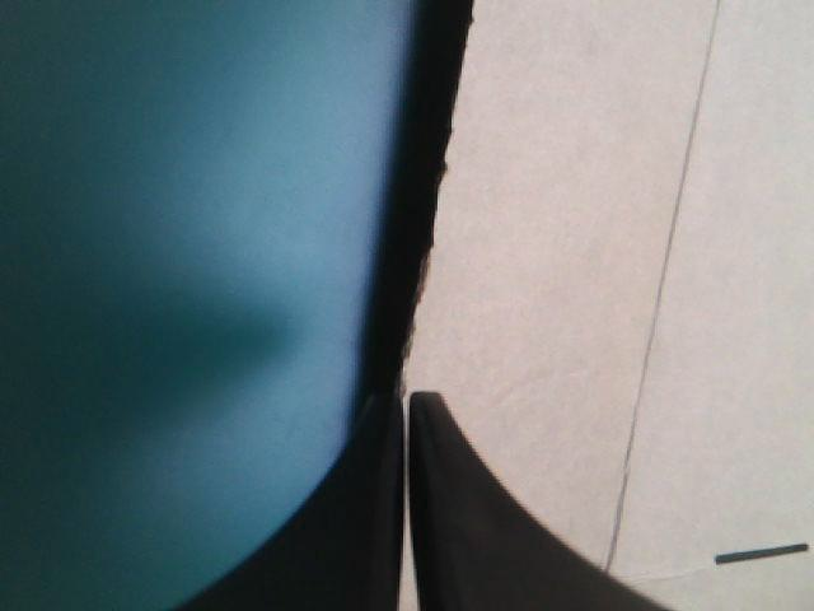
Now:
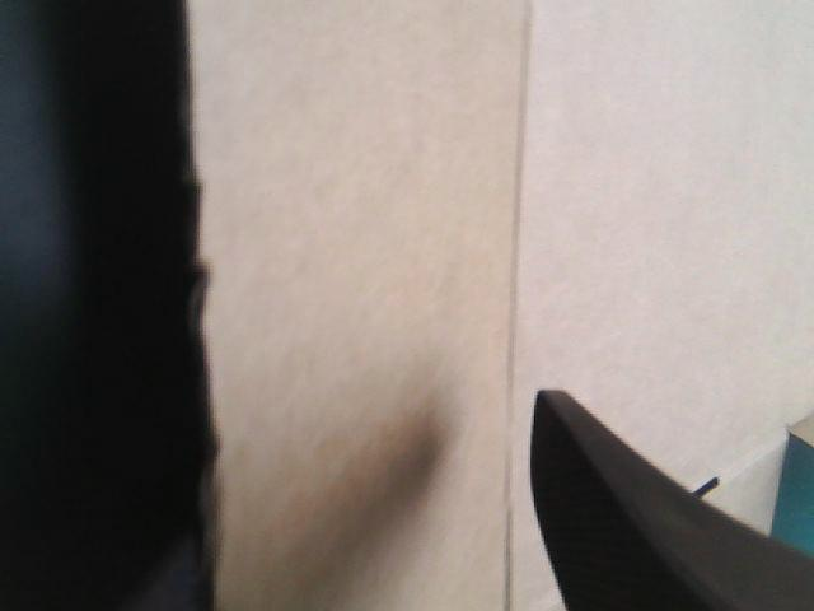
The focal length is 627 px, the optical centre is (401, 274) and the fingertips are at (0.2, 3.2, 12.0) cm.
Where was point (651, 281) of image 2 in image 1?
[770, 337]
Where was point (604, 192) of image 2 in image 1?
[739, 249]
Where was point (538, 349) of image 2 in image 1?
[669, 353]
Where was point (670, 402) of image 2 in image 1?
[772, 451]
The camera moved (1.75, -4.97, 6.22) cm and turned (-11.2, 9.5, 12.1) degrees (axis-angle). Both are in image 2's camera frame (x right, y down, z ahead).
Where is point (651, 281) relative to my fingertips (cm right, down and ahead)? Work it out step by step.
Match in image 1: (770, 337)
Lens distortion: small
With the camera's turn undone = (770, 337) rotated by (11.2, -9.5, -12.1) degrees = (637, 151)
Shift in y = 151 - 281 = -130 px
Pixels from centre = 151 - 274 = -123 px
Depth = (focal length * move down - pixels from centre * move ahead) / shift = (627 * (-4.97) - (-123) * 6.22) / (-130) = (-3116.19 - (-765.06)) / (-130) = -2351.13 / (-130) = 18.1 cm
Right of the camera = (x - centre x) * depth / focal length = (651 - 401) * 18.1 / 627 = 7.2 cm
Down from the camera = (y - centre y) * depth / focal length = (281 - 274) * 18.1 / 627 = 0.2 cm
From the fingertips = (right, down, depth) - fingertips = (7.2, 0.2, 18.1) - (0.2, 3.2, 12.0) = (7.0, -3.0, 6.1) cm
Between the fingers? no
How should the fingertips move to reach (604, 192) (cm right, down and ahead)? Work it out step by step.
Match in image 1: (739, 249)
Lens distortion: small
With the camera's turn undone = (739, 249) rotated by (11.2, -9.5, -12.1) degrees = (600, 72)
Shift in y = 72 - 192 = -120 px
Pixels from centre = 72 - 274 = -202 px
Depth = (focal length * move down - pixels from centre * move ahead) / shift = (627 * (-4.97) - (-202) * 6.22) / (-120) = (-3116.19 - (-1256.44)) / (-120) = -1859.75 / (-120) = 15.5 cm
Right of the camera = (x - centre x) * depth / focal length = (604 - 401) * 15.5 / 627 = 5.0 cm
Down from the camera = (y - centre y) * depth / focal length = (192 - 274) * 15.5 / 627 = -2.0 cm
From the fingertips = (right, down, depth) - fingertips = (5.0, -2.0, 15.5) - (0.2, 3.2, 12.0) = (4.8, -5.2, 3.5) cm
Between the fingers? no
